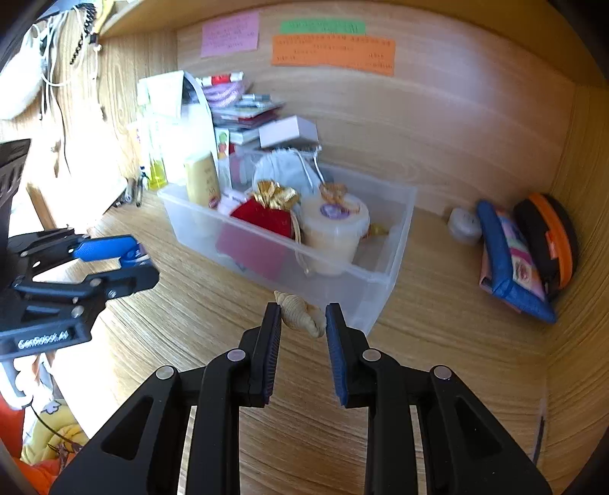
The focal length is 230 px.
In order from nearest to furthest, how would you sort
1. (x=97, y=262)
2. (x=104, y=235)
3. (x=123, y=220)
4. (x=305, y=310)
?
(x=305, y=310) → (x=97, y=262) → (x=104, y=235) → (x=123, y=220)

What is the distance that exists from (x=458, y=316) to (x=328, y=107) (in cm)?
35.0

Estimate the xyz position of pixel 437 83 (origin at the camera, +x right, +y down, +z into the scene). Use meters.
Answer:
(0.193, -0.244, 0.226)

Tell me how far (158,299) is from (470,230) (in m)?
0.415

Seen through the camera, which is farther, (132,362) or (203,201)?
(203,201)

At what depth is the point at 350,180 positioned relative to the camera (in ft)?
0.892

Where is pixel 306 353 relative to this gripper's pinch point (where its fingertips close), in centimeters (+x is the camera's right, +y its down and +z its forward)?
(0.4, 4.3, 5.4)

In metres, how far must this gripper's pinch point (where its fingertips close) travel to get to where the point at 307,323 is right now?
0.010

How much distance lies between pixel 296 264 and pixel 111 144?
1.471ft

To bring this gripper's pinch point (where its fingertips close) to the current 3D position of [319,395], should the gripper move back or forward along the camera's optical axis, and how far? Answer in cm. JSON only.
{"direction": "forward", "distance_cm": 2.7}

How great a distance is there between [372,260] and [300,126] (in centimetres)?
21.8

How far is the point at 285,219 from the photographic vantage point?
0.669 feet

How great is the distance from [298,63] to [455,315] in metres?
0.423

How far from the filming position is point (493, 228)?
237mm

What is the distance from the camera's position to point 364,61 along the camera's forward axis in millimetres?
253

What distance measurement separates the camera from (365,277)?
146mm

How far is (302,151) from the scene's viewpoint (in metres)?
0.347

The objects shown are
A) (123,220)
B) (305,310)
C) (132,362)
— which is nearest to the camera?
(305,310)

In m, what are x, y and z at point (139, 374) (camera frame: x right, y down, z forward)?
(-0.140, 0.102, 0.150)

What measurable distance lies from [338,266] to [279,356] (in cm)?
8.9

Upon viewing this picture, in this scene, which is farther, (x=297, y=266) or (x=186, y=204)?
(x=186, y=204)

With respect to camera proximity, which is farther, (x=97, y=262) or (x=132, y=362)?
(x=97, y=262)

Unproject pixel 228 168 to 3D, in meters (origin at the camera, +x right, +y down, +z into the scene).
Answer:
(-0.107, -0.129, 0.323)

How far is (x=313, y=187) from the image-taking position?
0.271 m

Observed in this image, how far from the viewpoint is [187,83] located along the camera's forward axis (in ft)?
0.774

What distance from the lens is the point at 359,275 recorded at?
5.83 inches

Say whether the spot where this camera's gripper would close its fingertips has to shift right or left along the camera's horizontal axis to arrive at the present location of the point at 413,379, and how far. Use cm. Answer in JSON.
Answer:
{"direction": "right", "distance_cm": 3.8}
